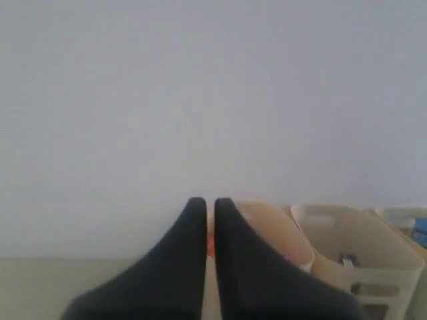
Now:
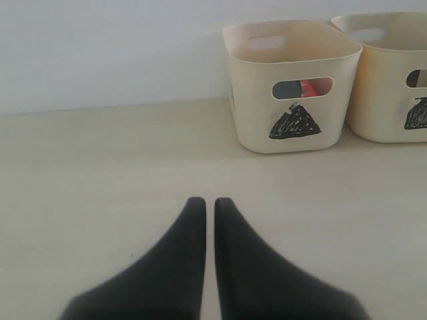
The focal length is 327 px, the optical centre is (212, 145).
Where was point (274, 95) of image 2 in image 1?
hidden
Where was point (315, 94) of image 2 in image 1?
hidden
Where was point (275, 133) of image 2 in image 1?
out of view
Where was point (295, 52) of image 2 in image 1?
[260, 228]
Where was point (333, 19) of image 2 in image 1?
[292, 208]
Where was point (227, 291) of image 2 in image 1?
on the gripper
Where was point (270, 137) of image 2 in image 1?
out of view
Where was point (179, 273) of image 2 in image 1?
on the gripper
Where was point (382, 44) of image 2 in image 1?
[333, 229]
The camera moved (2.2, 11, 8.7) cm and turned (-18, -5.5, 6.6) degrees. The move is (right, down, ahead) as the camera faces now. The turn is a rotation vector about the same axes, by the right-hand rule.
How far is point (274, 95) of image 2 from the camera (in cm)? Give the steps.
Match in image 1: hidden, so can't triangulate
Depth ≈ 42.2 cm
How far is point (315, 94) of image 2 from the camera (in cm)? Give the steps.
Match in image 1: hidden, so can't triangulate
Depth ≈ 42.8 cm
